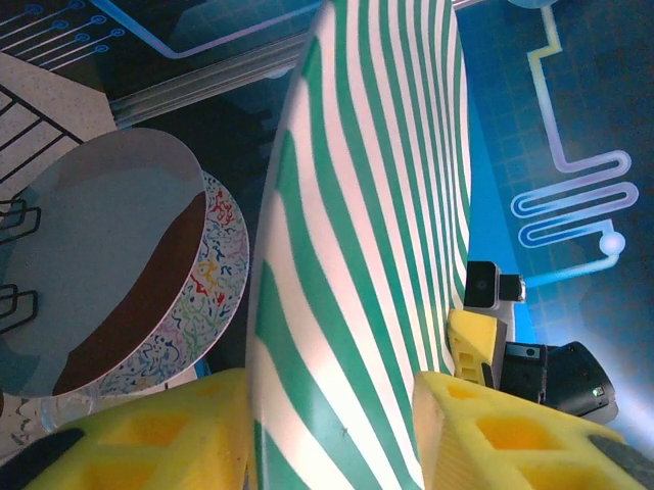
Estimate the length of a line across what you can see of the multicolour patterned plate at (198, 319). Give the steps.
Physical span ≈ 19.4 cm
Edges: (145, 388), (237, 207)
Span in pixels = sqrt((237 - 145)^2 + (388 - 207)^2) = 203 px
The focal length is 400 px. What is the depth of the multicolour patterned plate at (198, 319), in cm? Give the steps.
Distance = focal length * physical span / span in pixels = 400 * 19.4 / 203 = 38.2 cm
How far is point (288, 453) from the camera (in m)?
0.081
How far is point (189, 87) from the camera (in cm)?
70.3
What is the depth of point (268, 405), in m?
0.074
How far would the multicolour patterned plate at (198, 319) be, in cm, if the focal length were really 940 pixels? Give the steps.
Distance = focal length * physical span / span in pixels = 940 * 19.4 / 203 = 89.8 cm
